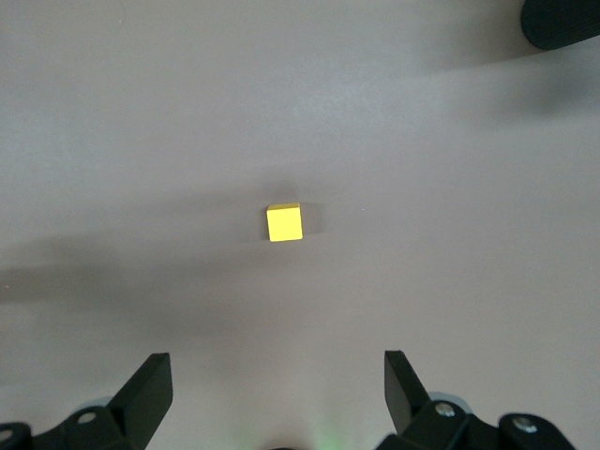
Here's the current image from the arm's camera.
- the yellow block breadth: 0.048 meters
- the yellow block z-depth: 0.542 meters
